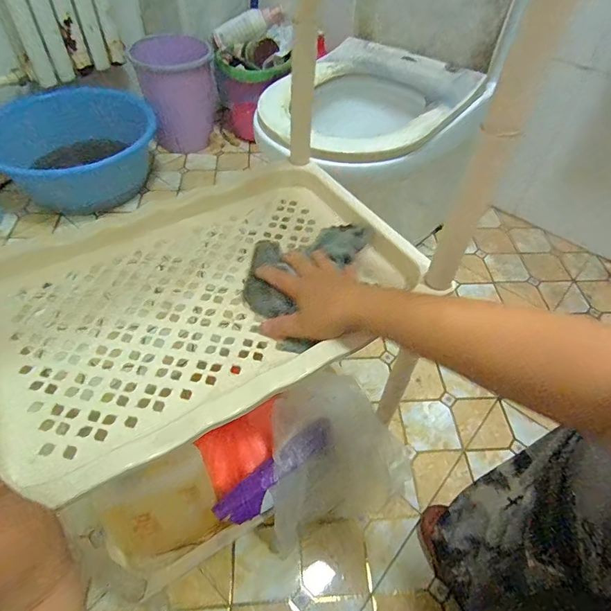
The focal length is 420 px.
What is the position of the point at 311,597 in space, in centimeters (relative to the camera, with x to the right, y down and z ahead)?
(0.9, 45.2, 65.0)

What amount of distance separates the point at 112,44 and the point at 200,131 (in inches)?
14.11

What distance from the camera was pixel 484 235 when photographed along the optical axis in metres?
1.23

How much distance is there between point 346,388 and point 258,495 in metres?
0.20

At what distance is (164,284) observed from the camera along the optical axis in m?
0.46

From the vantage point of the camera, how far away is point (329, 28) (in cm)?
135.2

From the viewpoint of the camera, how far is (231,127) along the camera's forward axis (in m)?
1.44

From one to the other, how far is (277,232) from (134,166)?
3.317ft

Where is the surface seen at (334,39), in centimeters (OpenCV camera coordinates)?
(9.5, -86.0, 135.4)

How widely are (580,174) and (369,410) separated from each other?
3.087 feet

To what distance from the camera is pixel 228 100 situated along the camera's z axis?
1.39 metres

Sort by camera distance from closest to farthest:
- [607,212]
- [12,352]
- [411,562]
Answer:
[12,352] → [411,562] → [607,212]

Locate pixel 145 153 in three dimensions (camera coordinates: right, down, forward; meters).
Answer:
(-0.515, -0.489, 1.349)

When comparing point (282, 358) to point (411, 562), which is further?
point (411, 562)

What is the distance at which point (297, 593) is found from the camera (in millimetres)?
652

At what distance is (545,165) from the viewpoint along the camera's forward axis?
116.9 centimetres

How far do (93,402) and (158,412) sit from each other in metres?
0.06

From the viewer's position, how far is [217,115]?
4.614 feet

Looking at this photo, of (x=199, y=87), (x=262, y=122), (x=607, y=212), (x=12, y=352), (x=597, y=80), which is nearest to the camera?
(x=12, y=352)

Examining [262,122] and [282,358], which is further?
[262,122]

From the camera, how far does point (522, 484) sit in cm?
51.9

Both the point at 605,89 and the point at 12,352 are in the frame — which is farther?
the point at 605,89

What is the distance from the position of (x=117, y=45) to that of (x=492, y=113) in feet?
3.82
